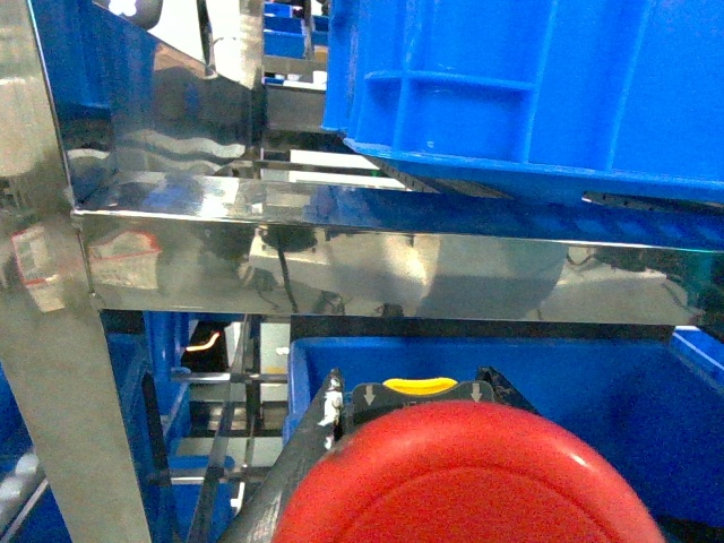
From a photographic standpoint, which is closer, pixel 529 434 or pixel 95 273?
pixel 529 434

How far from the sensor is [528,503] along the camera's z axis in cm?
7.2

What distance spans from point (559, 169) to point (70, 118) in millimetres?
149

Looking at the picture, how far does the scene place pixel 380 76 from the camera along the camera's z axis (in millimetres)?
147

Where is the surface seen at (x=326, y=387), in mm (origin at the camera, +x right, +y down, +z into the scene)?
(-9, 20, 88)

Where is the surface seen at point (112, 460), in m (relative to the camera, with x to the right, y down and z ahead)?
(-0.106, 0.074, 0.187)

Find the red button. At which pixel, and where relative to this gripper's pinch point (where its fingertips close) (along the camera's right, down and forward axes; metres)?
(468, 476), offset (0.005, 0.006, -0.034)

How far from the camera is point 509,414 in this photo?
8.1cm

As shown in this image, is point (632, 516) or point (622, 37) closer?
point (632, 516)

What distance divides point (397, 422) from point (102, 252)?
117 mm

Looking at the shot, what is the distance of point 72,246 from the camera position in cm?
14.0

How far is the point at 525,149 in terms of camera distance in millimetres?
143

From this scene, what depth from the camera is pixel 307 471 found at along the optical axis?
69 millimetres

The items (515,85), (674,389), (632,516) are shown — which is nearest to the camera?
(632,516)

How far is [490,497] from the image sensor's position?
6.8 cm

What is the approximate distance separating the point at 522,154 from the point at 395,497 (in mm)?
114

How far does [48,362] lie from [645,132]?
22.7 cm

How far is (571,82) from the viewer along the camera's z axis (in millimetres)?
139
